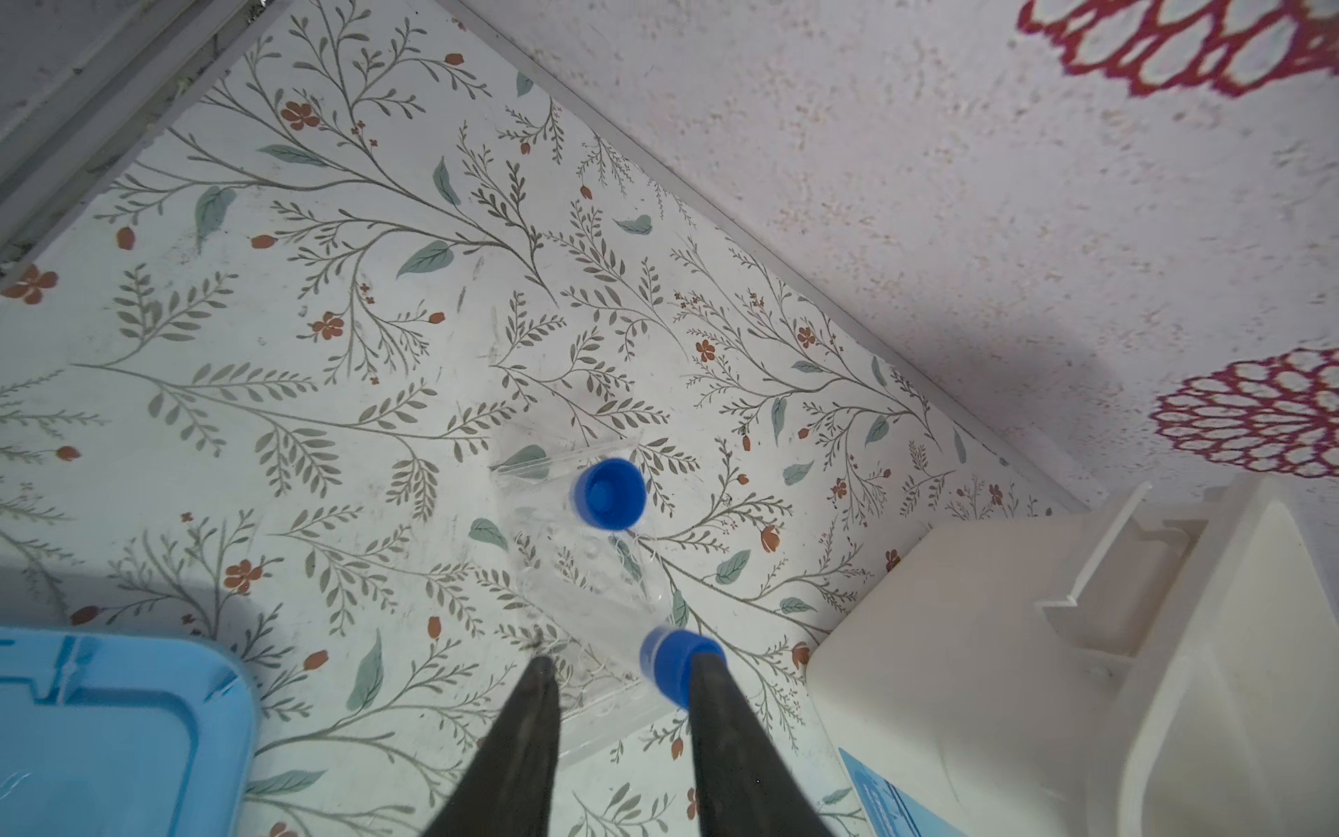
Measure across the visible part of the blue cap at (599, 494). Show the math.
Real span ≈ 1.7 cm
Opposite edges: (573, 494), (646, 494)
Span in pixels = 646 − 573 = 73 px
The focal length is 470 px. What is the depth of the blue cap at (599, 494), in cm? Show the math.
Depth = focal length × real span / span in pixels = 470 × 1.7 / 73 = 10.9 cm
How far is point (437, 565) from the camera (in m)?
0.240
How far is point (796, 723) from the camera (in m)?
0.306
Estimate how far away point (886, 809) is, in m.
0.276
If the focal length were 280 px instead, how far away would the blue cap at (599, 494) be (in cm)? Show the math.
Depth = focal length × real span / span in pixels = 280 × 1.7 / 73 = 6.5 cm
